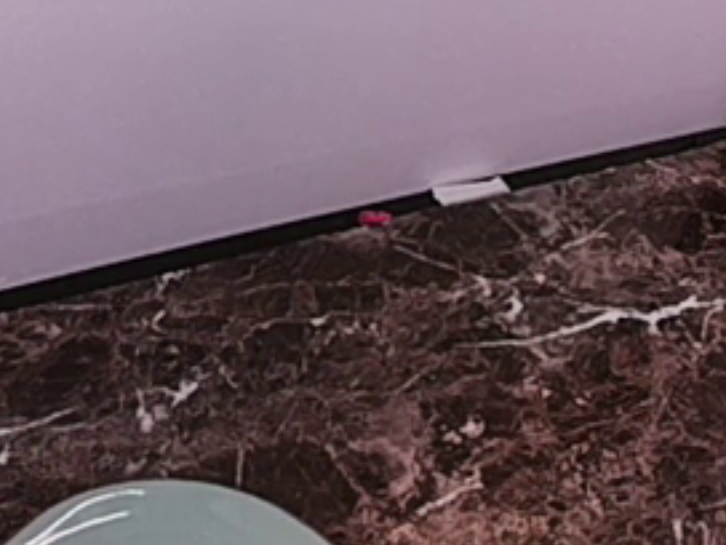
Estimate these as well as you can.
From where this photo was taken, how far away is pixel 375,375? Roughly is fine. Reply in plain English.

Looks like 520 mm.

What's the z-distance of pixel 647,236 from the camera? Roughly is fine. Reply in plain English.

The depth is 665 mm.

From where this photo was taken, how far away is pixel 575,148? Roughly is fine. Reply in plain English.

Looks like 753 mm.

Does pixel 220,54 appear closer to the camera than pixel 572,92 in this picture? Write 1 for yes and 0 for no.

1

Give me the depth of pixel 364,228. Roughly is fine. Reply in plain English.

Approximately 612 mm.

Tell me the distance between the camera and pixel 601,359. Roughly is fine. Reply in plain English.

Looks like 559 mm.

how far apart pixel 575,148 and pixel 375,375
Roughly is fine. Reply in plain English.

332 mm

